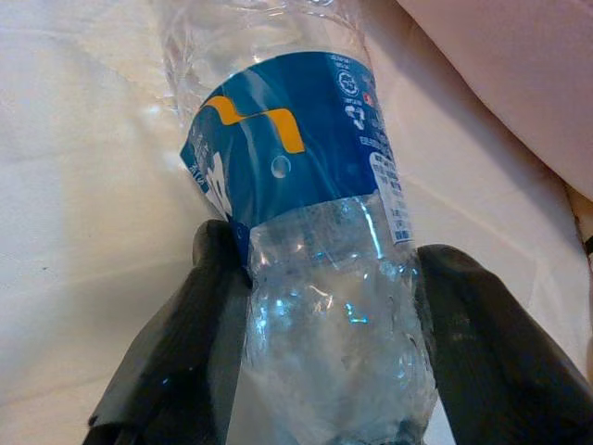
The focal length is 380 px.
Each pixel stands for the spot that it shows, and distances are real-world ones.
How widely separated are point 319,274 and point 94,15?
12.1 cm

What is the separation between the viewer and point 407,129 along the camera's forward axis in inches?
6.50

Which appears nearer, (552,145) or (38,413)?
(38,413)

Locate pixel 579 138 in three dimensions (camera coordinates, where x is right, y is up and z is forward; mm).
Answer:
(98, 30, 134)

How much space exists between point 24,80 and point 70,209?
0.044 m

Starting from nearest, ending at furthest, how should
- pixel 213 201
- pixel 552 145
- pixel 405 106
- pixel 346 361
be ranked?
pixel 346 361 < pixel 213 201 < pixel 552 145 < pixel 405 106

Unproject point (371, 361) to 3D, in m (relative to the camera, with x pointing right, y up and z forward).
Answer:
(0.015, -0.030, 0.082)

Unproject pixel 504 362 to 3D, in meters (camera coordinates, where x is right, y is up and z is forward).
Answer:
(0.033, -0.023, 0.062)

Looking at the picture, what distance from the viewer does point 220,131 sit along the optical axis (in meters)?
0.092

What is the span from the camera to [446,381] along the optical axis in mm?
83

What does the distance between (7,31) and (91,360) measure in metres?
0.104

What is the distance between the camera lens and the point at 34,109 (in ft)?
0.373

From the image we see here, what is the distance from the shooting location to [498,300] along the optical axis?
0.233 feet

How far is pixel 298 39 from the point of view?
0.312ft

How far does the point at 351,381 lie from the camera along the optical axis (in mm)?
82

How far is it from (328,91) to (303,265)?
0.041 meters

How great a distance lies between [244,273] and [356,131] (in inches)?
1.66

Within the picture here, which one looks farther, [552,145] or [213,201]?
[552,145]

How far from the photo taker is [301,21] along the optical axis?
9.7 cm

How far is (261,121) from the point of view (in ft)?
0.283

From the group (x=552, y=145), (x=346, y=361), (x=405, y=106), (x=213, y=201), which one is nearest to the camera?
(x=346, y=361)

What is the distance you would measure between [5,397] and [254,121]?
0.090m

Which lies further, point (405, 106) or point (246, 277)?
point (405, 106)
